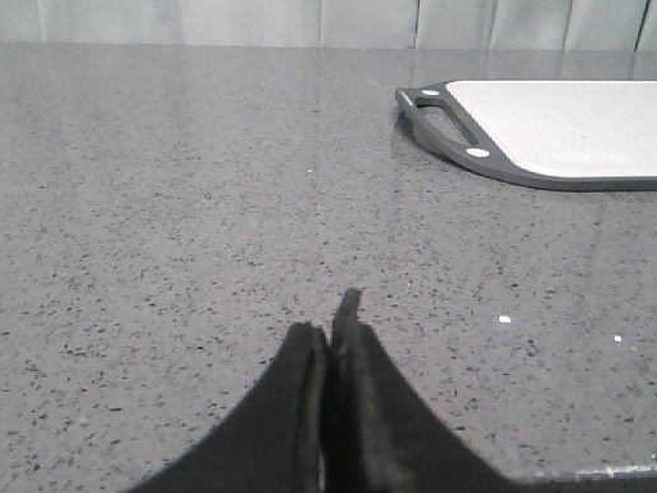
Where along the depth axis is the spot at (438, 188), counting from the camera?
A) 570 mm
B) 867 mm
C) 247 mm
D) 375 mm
D) 375 mm
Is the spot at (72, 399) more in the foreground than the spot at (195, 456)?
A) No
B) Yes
A) No
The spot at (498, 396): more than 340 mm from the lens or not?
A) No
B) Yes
A) No
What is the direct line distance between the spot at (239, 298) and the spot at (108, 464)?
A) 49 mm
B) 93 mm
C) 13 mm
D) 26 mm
B) 93 mm
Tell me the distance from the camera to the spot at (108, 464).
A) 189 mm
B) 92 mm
A) 189 mm
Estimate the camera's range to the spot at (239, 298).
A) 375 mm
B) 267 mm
B) 267 mm
